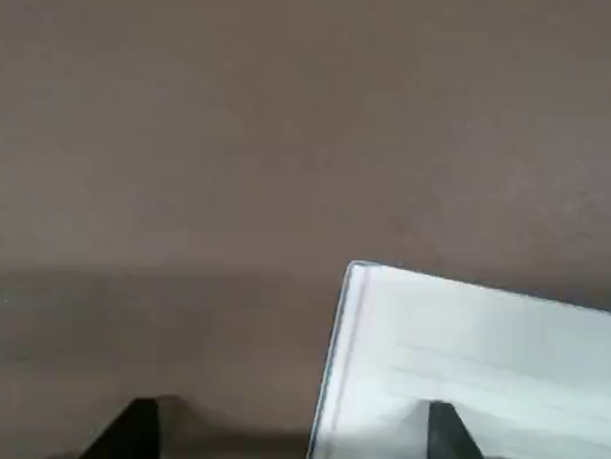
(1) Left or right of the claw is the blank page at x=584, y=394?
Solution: Right
